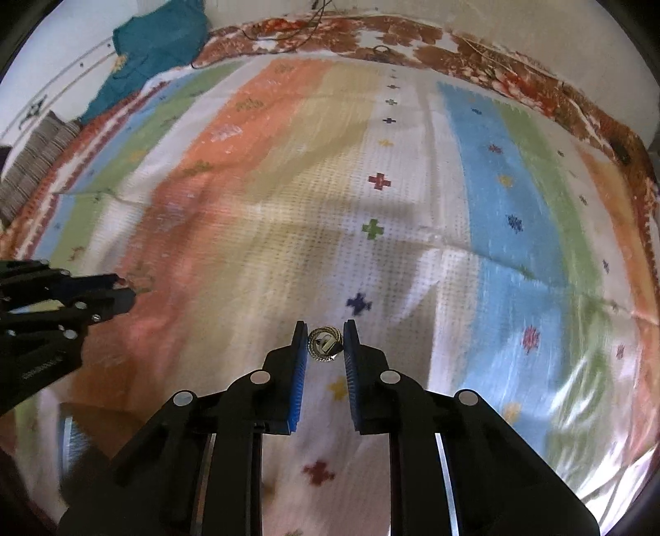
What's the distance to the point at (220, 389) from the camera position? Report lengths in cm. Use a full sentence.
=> In camera coordinates, the point at (220, 389) has a depth of 14.5 cm.
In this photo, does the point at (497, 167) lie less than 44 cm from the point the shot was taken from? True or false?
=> true
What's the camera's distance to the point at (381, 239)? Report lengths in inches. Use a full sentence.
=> The distance from the camera to the point at (381, 239) is 7.3 in.
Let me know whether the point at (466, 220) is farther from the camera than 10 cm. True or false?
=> true
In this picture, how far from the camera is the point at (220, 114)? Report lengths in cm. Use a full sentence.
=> The point at (220, 114) sits 28.1 cm from the camera.
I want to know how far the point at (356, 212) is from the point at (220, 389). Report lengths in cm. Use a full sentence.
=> The point at (356, 212) and the point at (220, 389) sit about 16.5 cm from each other.
